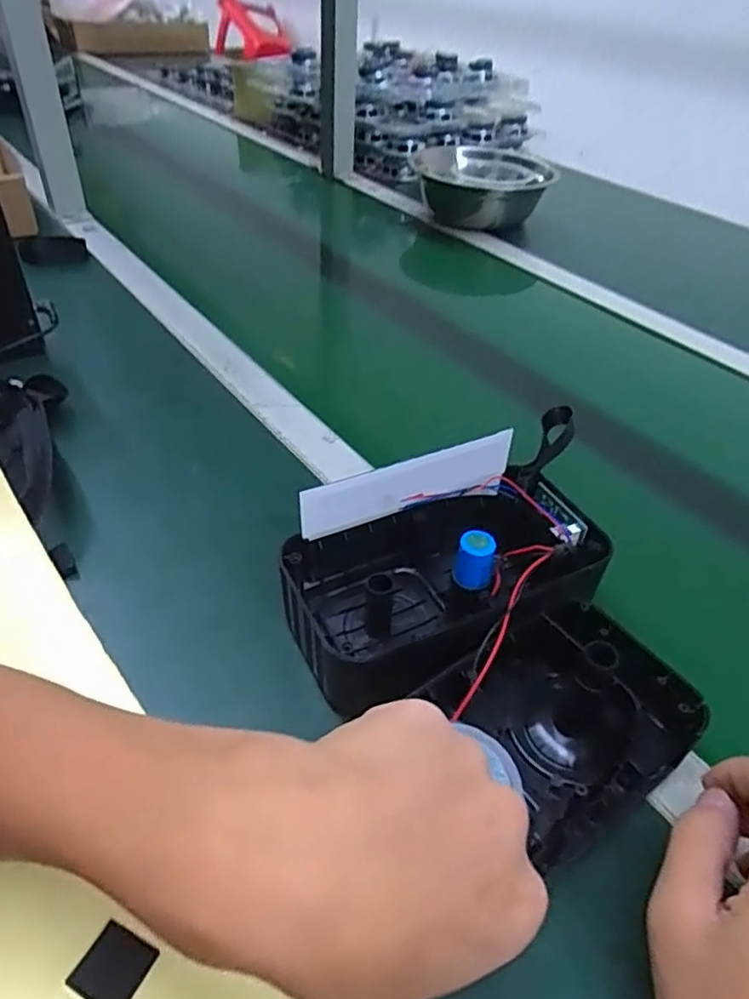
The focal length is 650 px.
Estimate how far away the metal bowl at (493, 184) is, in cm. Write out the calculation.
Edges: (417, 177), (557, 177)
Physical size ≈ 20.3 cm
Apparent size = 557 − 417 = 140 px
Depth = focal length × physical size / apparent size = 650 × 20.3 / 140 = 94.2 cm
